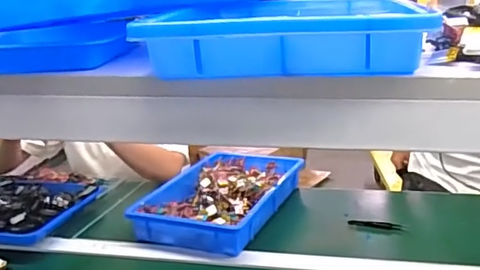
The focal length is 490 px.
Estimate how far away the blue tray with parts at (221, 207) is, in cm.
105.8
